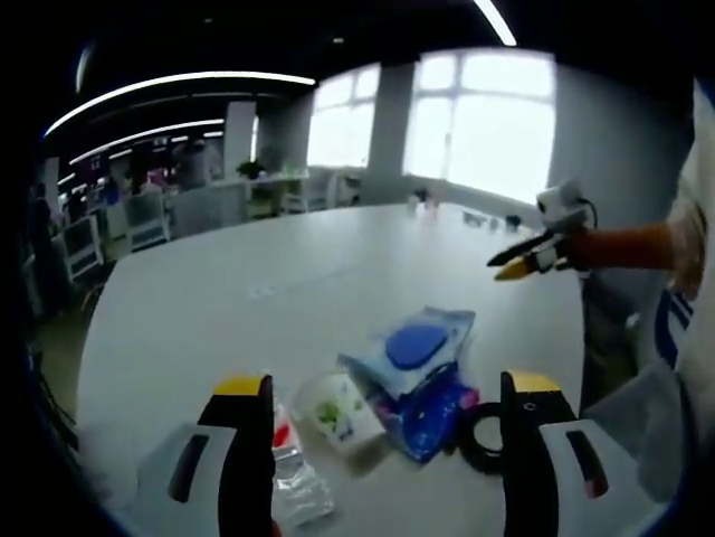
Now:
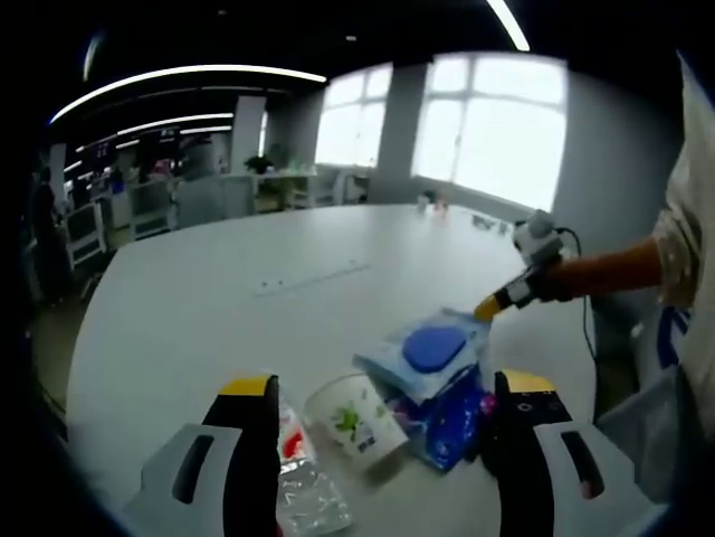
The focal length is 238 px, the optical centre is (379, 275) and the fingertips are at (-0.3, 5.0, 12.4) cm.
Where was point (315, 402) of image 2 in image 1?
[301, 397]
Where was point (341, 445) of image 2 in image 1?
[324, 436]
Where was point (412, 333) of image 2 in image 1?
[395, 332]
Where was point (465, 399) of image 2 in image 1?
[445, 395]
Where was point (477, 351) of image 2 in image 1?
[457, 348]
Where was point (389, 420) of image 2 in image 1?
[367, 413]
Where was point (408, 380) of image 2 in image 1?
[387, 377]
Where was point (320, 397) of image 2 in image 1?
[304, 393]
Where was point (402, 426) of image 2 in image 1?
[381, 419]
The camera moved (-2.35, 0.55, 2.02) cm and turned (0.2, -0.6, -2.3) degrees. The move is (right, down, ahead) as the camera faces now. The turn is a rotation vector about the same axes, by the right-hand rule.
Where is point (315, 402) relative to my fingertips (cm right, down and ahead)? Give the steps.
In image 1: (301, 397)
Lens distortion: too large to triangulate
Estimated depth: about 18.2 cm
Right of the camera: about -5.6 cm
Down from the camera: about 11.0 cm
Offset = (right, down, depth) - fingertips = (-5.6, 11.0, 18.2) - (-0.3, 5.0, 12.4) = (-5.3, 6.0, 5.8) cm
If I closed now, would that point be between the fingertips? no
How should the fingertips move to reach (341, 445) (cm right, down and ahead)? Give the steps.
In image 1: (324, 436)
Lens distortion: too large to triangulate
Estimated depth: about 16.1 cm
Right of the camera: about -3.2 cm
Down from the camera: about 14.2 cm
Offset = (right, down, depth) - fingertips = (-3.2, 14.2, 16.1) - (-0.3, 5.0, 12.4) = (-2.9, 9.2, 3.7) cm
If I closed now, would that point be between the fingertips? no
